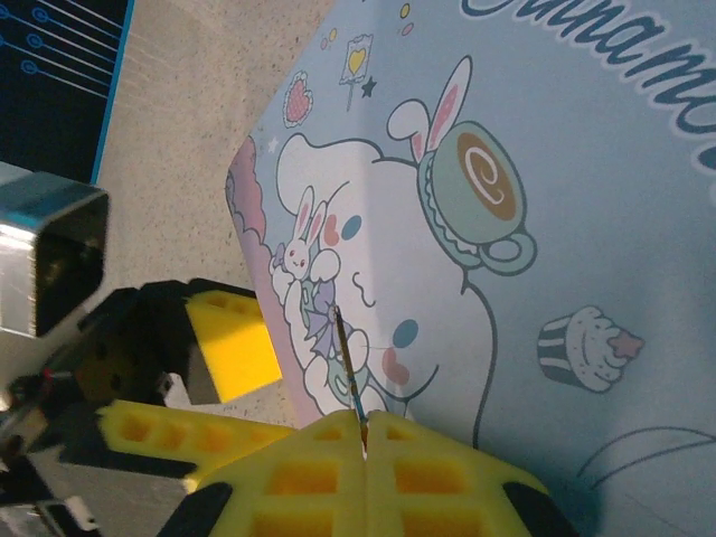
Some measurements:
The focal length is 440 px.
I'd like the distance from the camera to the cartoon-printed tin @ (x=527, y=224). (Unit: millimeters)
The cartoon-printed tin @ (x=527, y=224) sits about 84 mm away.

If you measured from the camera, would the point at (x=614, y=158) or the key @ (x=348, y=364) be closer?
I'd say the point at (x=614, y=158).

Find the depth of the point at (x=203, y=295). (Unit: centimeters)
20.2 cm.

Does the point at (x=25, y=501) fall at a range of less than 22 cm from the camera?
Yep.

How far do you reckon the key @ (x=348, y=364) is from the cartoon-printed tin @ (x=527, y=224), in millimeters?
I get 54 mm.

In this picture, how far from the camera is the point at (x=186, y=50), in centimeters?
Roughly 43.8 cm from the viewpoint.

